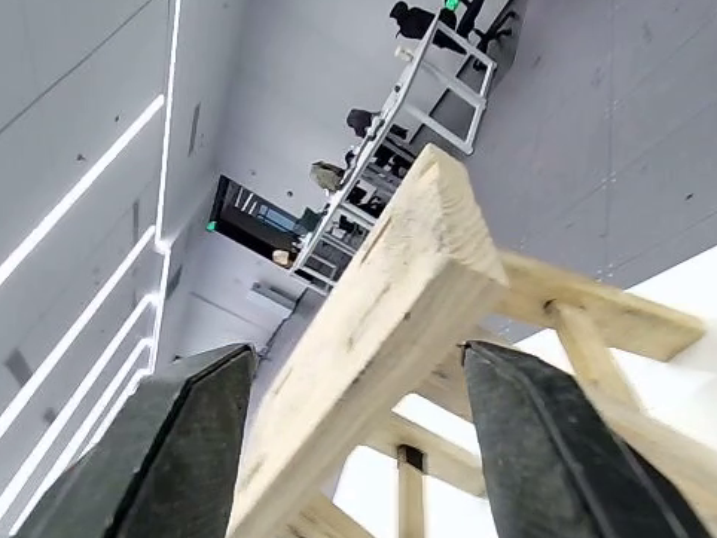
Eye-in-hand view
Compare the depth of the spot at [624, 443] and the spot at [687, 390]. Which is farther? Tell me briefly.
Probably the spot at [687, 390].
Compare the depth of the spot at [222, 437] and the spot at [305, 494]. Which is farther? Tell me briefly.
Probably the spot at [305, 494].
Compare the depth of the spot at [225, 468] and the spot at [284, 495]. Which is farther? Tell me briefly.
Probably the spot at [284, 495].
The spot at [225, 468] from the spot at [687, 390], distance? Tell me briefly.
Somewhere around 34.3 cm.
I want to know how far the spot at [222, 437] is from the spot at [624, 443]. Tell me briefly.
They're about 6.3 cm apart.
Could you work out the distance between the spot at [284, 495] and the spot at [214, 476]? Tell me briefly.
approx 11.6 cm
